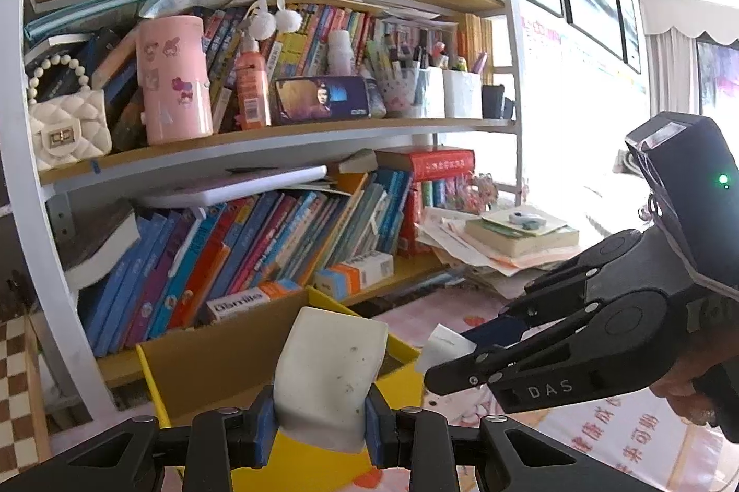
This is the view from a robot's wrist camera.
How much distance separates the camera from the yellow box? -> 479 millimetres
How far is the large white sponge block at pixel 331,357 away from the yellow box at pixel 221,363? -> 364 millimetres
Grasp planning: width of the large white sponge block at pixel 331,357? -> 35 millimetres
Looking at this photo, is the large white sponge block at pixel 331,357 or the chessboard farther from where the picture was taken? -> the chessboard
